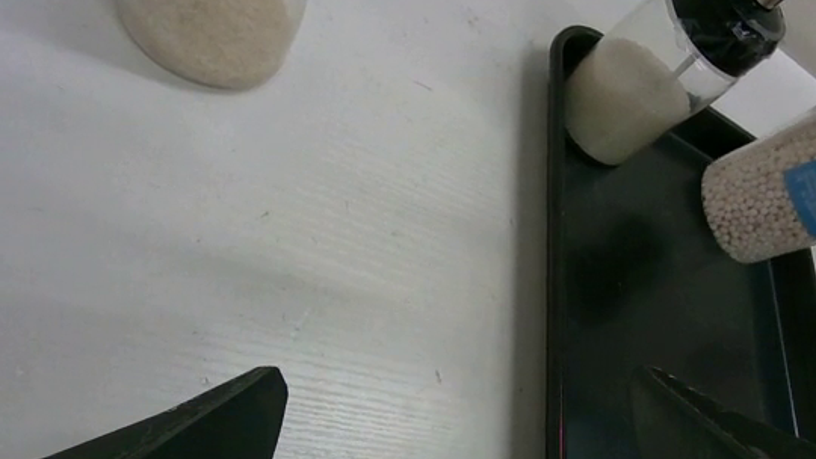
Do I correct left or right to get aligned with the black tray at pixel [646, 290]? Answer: right
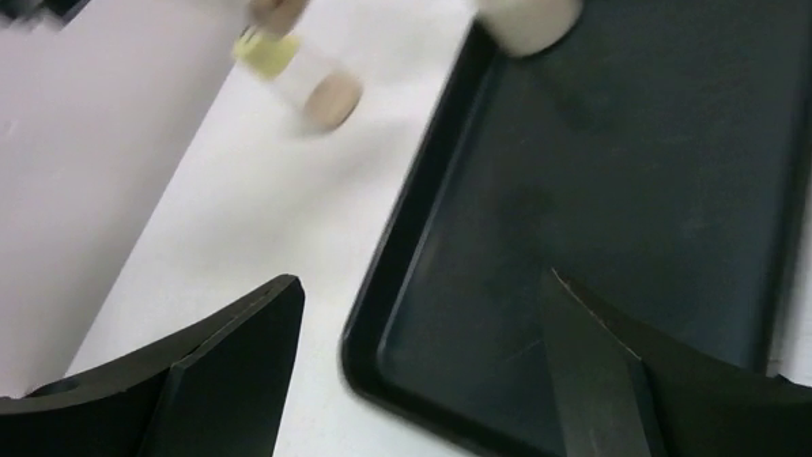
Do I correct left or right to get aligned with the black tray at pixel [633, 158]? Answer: right
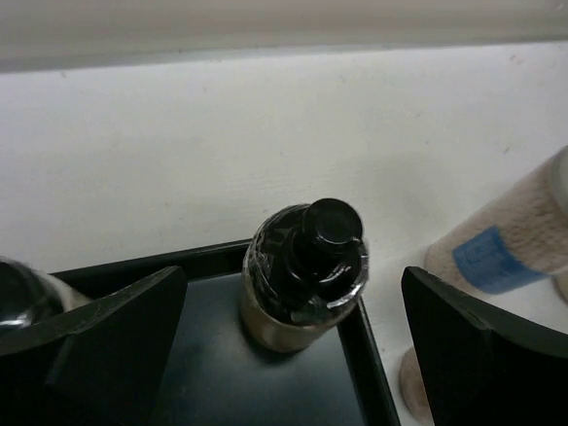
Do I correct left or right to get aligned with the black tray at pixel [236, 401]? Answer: left
